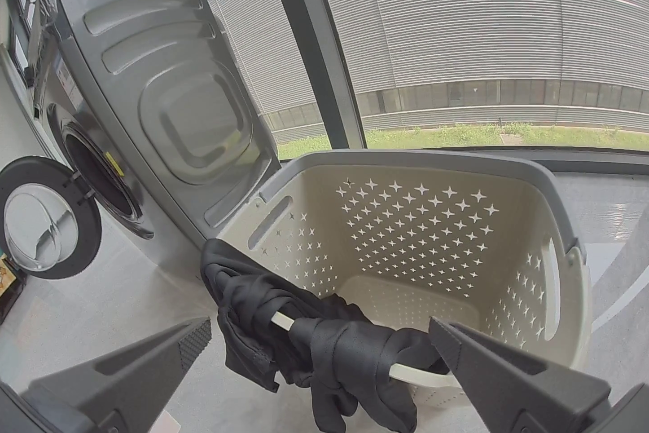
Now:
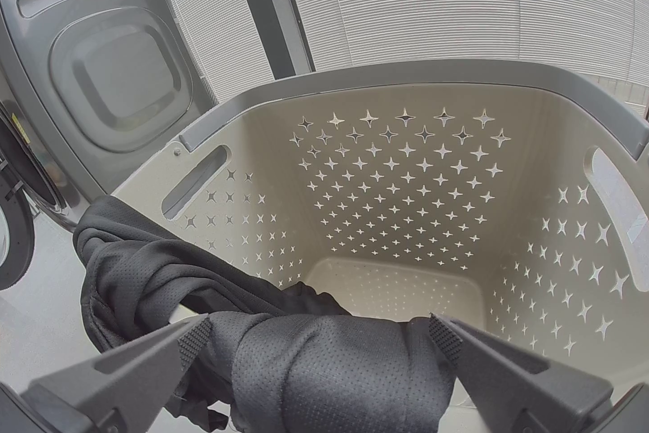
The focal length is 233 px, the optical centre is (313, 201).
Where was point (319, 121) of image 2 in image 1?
[359, 183]
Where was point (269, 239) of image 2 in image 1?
[314, 261]
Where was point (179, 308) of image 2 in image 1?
[276, 314]
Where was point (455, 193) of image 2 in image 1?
[457, 242]
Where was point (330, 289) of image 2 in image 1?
[358, 301]
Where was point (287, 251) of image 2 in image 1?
[326, 270]
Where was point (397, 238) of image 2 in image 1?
[414, 267]
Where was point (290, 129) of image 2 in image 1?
[337, 184]
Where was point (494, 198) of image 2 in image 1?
[487, 248]
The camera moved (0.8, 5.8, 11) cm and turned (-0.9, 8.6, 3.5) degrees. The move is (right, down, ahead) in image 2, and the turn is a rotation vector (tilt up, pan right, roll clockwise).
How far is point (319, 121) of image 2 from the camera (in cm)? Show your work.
In image 1: (359, 183)
Lens distortion: small
Without the rotation = (359, 183) rotated by (0.9, -8.6, -3.5) degrees = (322, 178)
Shift in y = 178 - 121 = 57 px
Pixels from centre = 178 - 201 = -23 px
Depth = (focal length * move down - pixels from centre * move ahead) / shift = (233 * 5.8 - (-23) * 11) / 57 = (1351.4 - (-253)) / 57 = 1604.4 / 57 = 28.1 cm
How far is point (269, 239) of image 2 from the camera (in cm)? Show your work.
In image 1: (314, 261)
Lens distortion: small
Without the rotation = (314, 261) rotated by (0.9, -8.6, -3.5) degrees = (282, 259)
Shift in y = 259 - 239 = 20 px
Pixels from centre = 259 - 201 = 58 px
Depth = (focal length * move down - pixels from centre * move ahead) / shift = (233 * 5.8 - 58 * 11) / 20 = (1351.4 - 638) / 20 = 713.4 / 20 = 35.7 cm
